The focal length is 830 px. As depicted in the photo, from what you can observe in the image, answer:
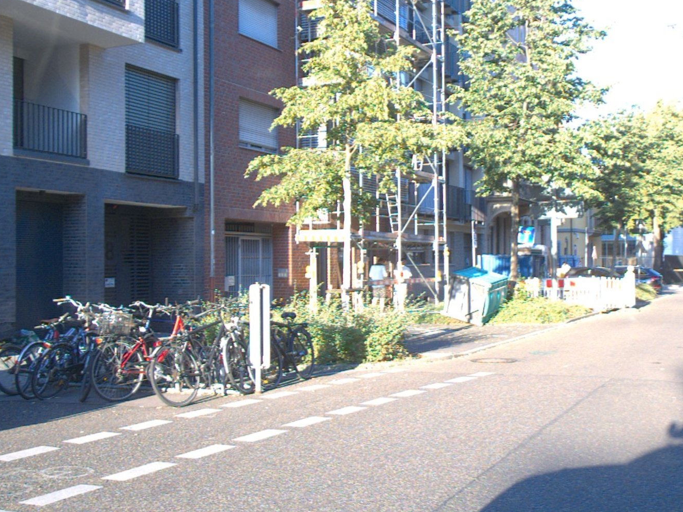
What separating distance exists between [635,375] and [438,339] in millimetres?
7114

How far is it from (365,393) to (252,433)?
97.6 inches

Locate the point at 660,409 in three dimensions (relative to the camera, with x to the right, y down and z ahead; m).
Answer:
(3.30, 1.52, 8.50)

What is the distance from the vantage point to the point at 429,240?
27.7m

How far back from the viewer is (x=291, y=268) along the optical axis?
77.8ft

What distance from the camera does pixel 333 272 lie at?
25806 millimetres

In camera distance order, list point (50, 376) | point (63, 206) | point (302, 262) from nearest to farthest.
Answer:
point (50, 376) < point (63, 206) < point (302, 262)

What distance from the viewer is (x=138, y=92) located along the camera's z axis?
1835cm

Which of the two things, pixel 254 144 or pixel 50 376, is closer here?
pixel 50 376

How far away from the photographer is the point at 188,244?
65.3 ft

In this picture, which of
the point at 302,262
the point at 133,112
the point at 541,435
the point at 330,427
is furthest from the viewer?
the point at 302,262

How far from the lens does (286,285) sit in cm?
2374

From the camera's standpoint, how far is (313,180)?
1428 centimetres

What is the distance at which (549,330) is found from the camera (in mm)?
20103

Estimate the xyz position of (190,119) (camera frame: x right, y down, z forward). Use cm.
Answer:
(-352, -305, 1967)

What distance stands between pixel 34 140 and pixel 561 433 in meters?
13.7

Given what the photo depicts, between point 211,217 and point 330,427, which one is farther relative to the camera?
point 211,217

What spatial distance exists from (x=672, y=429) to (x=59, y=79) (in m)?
14.1

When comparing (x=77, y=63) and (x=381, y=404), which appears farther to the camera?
(x=77, y=63)

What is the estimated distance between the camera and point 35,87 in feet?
57.5

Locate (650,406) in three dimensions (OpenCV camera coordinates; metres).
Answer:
(3.31, 1.54, 8.82)

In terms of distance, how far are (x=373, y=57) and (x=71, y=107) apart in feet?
20.7

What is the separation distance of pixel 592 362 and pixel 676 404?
428 cm
